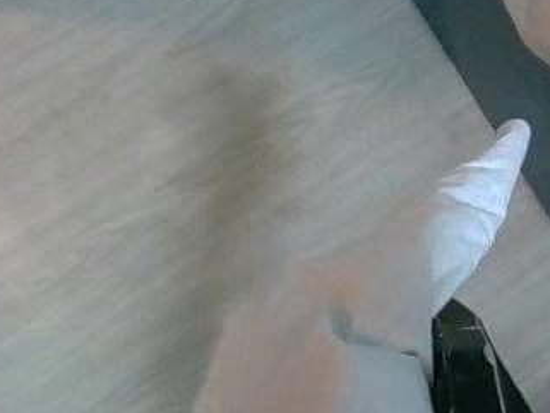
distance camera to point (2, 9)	29.0in
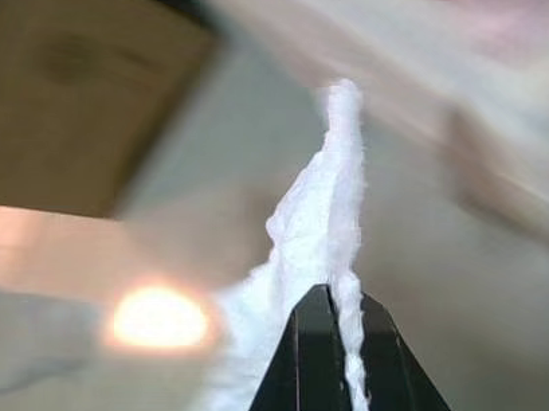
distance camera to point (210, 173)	37.9in
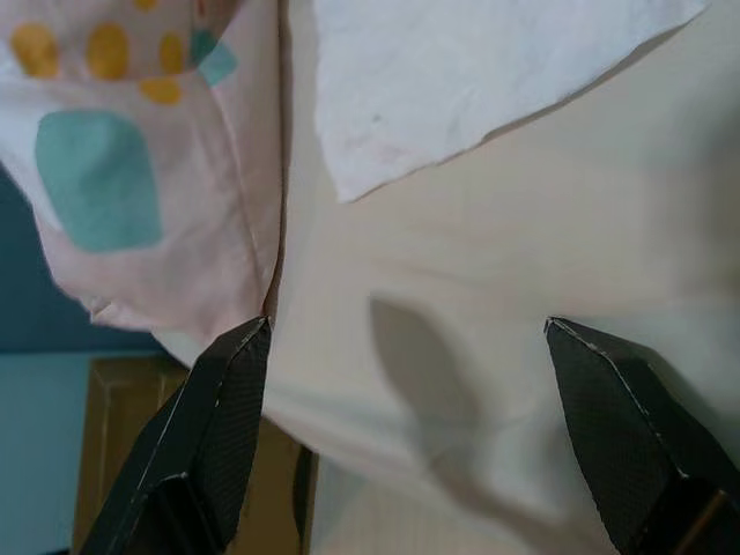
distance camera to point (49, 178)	5.8in
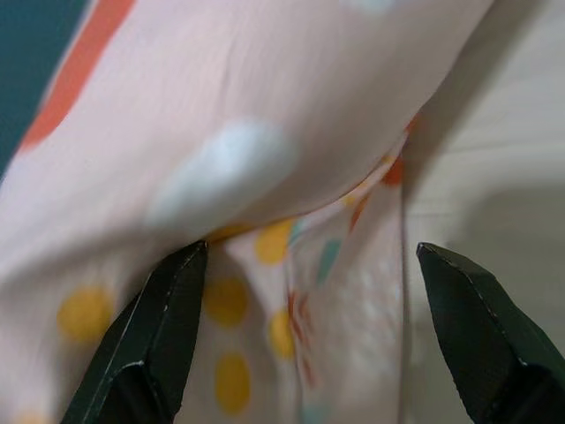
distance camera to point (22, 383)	2.8in
